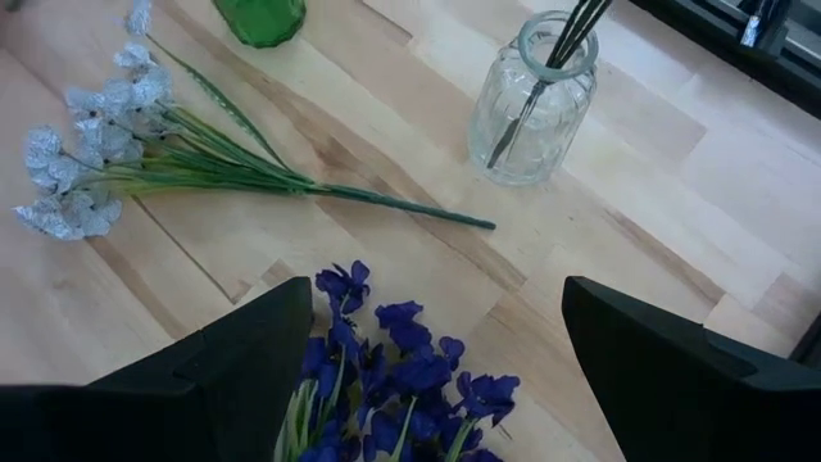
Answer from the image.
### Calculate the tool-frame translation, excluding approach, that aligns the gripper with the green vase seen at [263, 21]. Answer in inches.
The gripper should go 4.6 in to the left and 3.6 in up.

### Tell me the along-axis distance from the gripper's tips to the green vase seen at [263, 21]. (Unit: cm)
Estimated 24.2 cm.

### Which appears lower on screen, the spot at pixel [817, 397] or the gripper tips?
The spot at pixel [817, 397] is lower in the image.

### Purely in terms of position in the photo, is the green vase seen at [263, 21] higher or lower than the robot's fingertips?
The green vase seen at [263, 21] is higher in the photo.

